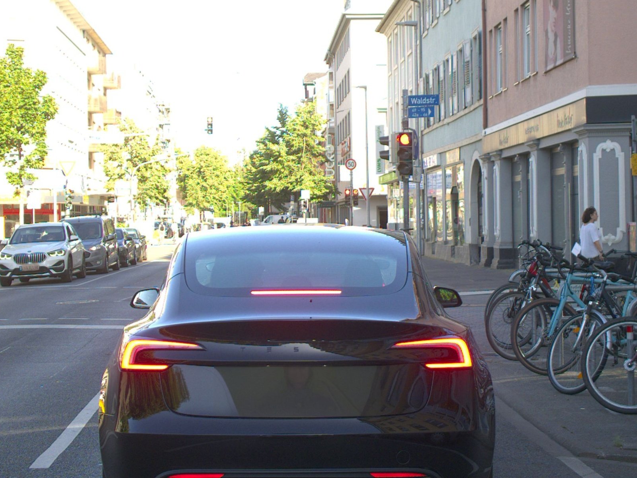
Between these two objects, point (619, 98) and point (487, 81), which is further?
point (487, 81)

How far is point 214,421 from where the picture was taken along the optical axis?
573 centimetres

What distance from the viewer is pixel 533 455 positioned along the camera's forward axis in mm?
8710

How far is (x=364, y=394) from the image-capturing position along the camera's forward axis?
5646 millimetres

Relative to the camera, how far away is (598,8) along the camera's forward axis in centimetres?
2748

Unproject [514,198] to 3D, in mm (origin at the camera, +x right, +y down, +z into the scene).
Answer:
(5354, -1090, 37384)

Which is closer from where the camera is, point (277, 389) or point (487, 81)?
point (277, 389)

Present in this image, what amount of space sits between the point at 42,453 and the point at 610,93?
20.4 metres

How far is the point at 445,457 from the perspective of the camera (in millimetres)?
5672

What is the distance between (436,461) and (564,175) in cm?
2736

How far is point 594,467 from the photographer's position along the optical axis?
8.36 metres

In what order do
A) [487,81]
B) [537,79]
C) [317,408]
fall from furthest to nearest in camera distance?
[487,81], [537,79], [317,408]

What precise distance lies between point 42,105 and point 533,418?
4342cm

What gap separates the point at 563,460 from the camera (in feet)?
28.0

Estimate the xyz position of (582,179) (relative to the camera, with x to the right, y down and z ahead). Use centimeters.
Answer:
(582, -130, 3021)

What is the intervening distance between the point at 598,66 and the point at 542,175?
560 cm

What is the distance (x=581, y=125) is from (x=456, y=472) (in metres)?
24.1

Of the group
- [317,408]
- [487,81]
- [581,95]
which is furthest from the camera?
[487,81]

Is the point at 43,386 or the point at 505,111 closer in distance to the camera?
the point at 43,386

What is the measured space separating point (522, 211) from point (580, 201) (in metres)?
7.18

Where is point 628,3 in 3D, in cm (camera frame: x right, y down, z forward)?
(615, -463, 2716)

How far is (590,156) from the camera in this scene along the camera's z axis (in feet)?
91.2

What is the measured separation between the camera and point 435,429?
576cm
